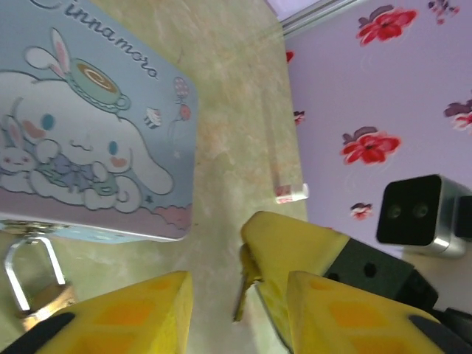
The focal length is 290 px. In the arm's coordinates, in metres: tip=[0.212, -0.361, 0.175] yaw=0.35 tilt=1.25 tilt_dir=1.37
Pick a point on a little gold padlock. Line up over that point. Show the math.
Little gold padlock: at (38, 290)
Spot straight below the gripper: (20, 282)
Offset right in the image ≈ 0.012 m
Offset up in the image ≈ -0.004 m
Image right, in the arm's axes = (cos(yaw), sin(yaw)) = (cos(0.35), sin(0.35)) = (0.939, 0.343)
Image up, in the arm's axes = (-sin(yaw), cos(yaw)) = (-0.343, 0.939)
Move = offset right · image right + offset up · image up = 0.012 · (0.939, 0.343) + (-0.004) · (-0.343, 0.939) = (0.013, 0.000) m
Target = tip + move = (0.212, -0.361) + (0.013, 0.000) = (0.225, -0.361) m
Distance to move = √(0.013² + 0.000²) = 0.013 m
Lined up already (within 0.02 m)? 0.013 < 0.02, so yes
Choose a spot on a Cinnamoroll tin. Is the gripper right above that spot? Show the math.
Cinnamoroll tin: at (96, 140)
Spot straight below the gripper: (20, 282)
Offset right in the image ≈ -0.014 m (measured parallel to the ground, though from here the point appears right of the landing spot)
Offset up in the image ≈ 0.069 m
Image right, in the arm's axes = (cos(yaw), sin(yaw)) = (cos(0.35), sin(0.35)) = (0.939, 0.343)
Image up, in the arm's axes = (-sin(yaw), cos(yaw)) = (-0.343, 0.939)
Move = offset right · image right + offset up · image up = -0.014 · (0.939, 0.343) + 0.069 · (-0.343, 0.939) = (-0.037, 0.060) m
Target = tip + move = (0.212, -0.361) + (-0.037, 0.060) = (0.175, -0.301) m
Distance to move = √((-0.037)² + 0.060²) = 0.070 m
Lined up (within 0.02 m)? 0.070 ≥ 0.02, so no
